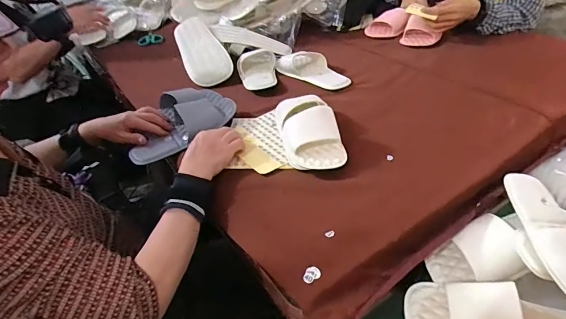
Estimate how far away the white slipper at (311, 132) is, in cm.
68.1
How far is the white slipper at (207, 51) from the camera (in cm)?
94.1
